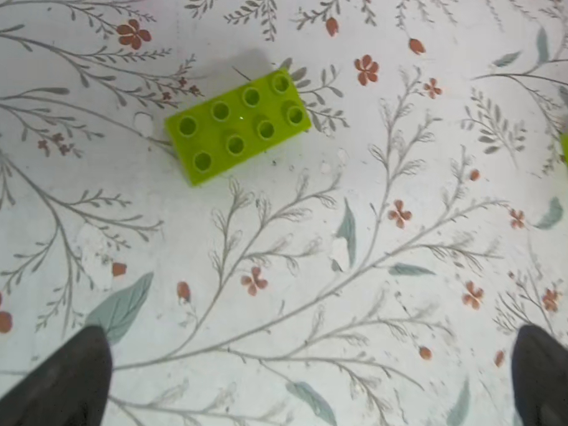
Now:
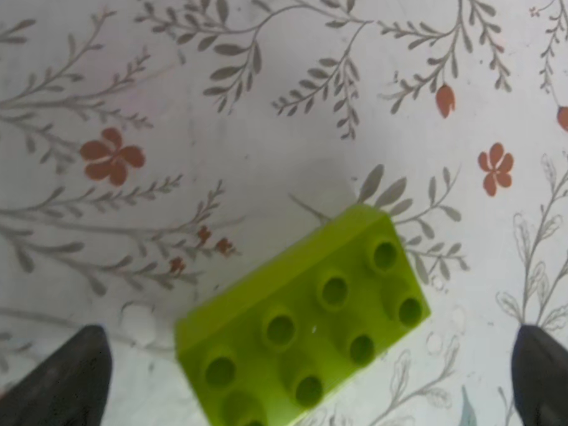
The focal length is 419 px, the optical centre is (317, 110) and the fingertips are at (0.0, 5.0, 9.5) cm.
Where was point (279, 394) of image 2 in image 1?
[219, 146]
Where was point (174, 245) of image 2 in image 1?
[165, 85]
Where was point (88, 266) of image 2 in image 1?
[117, 89]
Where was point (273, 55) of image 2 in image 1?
out of view
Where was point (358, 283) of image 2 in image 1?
[266, 97]
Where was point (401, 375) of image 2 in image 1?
[303, 183]
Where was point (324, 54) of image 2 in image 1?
out of view
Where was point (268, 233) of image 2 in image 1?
[219, 86]
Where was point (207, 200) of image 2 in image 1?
[185, 63]
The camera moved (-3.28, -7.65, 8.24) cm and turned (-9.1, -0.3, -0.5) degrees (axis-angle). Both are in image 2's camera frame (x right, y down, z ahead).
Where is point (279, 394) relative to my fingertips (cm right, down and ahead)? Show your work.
Same point in image 1: (219, 146)
Lens distortion: small
Without the rotation = (219, 146) rotated by (9.1, 0.3, 0.5) degrees = (221, 78)
Parallax in y = 78 − 394 = -316 px
Pixels from centre = 78 − 110 = -32 px
Depth = (focal length × move down − pixels from centre × move ahead) / parallax = (419 × (-7.65) − (-32) × 8.24) / (-316) = (-3205.35 − (-263.68)) / (-316) = -2941.67 / (-316) = 9.3 cm
Right of the camera ≈ -0.8 cm
Down from the camera ≈ 6.0 cm
Offset = (right, down, depth) − fingertips = (-0.8, 6.0, 9.3) − (0.0, 5.0, 9.5) = (-0.8, 1.0, -0.2) cm
Is that point where the fingertips would close? yes
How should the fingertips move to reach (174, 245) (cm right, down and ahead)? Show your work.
Same point in image 1: (165, 85)
Lens distortion: small
Without the rotation = (165, 85) rotated by (9.1, 0.3, 0.5) degrees = (165, 16)
Parallax in y = 16 − 245 = -229 px
Pixels from centre = 16 − 110 = -94 px
Depth = (focal length × move down − pixels from centre × move ahead) / parallax = (419 × (-7.65) − (-94) × 8.24) / (-229) = (-3205.35 − (-774.56)) / (-229) = -2430.79 / (-229) = 10.6 cm
Right of the camera ≈ -3.6 cm
Down from the camera ≈ 3.2 cm
Offset = (right, down, depth) − fingertips = (-3.6, 3.2, 10.6) − (0.0, 5.0, 9.5) = (-3.6, -1.8, 1.1) cm
Is that point where the fingertips would close? no
